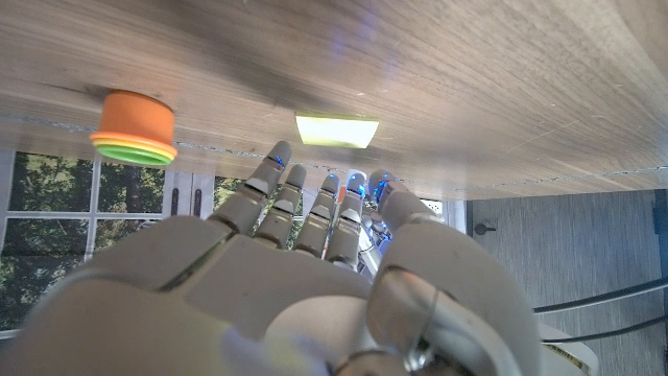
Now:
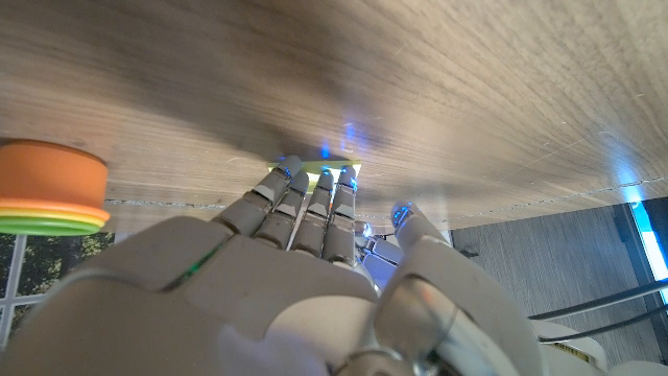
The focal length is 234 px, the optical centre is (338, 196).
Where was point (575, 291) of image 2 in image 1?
[591, 276]
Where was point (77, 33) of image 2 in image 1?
[177, 24]
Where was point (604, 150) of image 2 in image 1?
[602, 133]
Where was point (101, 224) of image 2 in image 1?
[172, 157]
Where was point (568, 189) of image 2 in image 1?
[577, 168]
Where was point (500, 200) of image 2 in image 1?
[508, 172]
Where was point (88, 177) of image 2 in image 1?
[164, 121]
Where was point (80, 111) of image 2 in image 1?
[165, 72]
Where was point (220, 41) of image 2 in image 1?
[268, 32]
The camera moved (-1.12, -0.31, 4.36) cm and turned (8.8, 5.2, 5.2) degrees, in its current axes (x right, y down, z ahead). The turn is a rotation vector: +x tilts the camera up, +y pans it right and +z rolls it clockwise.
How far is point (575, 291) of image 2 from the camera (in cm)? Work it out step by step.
Same point in image 1: (591, 276)
Lens distortion: small, but non-square pixels can throw off triangulation
Depth by eye ≈ 148.8 cm
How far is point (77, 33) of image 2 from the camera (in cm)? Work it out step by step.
Same point in image 1: (177, 24)
Lens distortion: small, but non-square pixels can throw off triangulation
Depth by eye ≈ 8.3 cm
